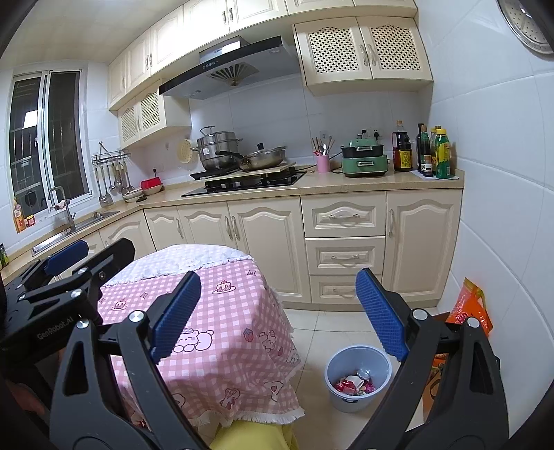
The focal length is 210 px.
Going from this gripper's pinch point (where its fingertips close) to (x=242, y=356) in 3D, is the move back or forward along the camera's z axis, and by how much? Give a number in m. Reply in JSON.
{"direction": "forward", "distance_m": 0.180}

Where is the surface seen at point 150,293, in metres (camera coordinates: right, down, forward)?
(-0.338, 0.211, 0.459)

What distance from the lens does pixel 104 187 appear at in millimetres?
1511

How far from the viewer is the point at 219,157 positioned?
1.366 metres

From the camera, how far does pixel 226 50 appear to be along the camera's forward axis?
103.7cm

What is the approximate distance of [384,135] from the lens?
4.172 ft

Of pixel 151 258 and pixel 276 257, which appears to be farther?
pixel 276 257

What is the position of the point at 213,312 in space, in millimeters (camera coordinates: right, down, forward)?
(-132, 201, 384)

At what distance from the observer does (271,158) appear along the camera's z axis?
123.7cm

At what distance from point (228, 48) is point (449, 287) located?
193.4cm

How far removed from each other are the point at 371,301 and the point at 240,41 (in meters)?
1.478

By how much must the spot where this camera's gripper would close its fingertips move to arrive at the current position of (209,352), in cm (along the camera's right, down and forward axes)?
(-11.5, 19.3, 15.5)

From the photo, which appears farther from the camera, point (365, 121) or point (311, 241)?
point (365, 121)

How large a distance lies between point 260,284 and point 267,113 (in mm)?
1353

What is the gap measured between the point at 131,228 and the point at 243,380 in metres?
1.459

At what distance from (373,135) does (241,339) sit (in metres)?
1.420

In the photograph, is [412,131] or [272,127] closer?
[412,131]

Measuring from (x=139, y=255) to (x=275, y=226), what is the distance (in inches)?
43.13

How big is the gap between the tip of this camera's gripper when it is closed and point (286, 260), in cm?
105.7

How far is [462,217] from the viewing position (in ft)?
2.463

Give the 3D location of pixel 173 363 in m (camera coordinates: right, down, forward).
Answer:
(-0.174, 0.249, 0.256)

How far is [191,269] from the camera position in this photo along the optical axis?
1.851ft

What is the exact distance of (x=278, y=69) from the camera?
1210 millimetres

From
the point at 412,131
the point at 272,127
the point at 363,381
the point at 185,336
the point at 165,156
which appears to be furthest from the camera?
the point at 165,156

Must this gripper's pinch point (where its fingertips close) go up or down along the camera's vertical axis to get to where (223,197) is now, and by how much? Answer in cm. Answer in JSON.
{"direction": "up", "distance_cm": 12.1}

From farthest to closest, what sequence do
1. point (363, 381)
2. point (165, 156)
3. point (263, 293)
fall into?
point (165, 156) > point (363, 381) > point (263, 293)

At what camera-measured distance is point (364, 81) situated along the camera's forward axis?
3.231ft
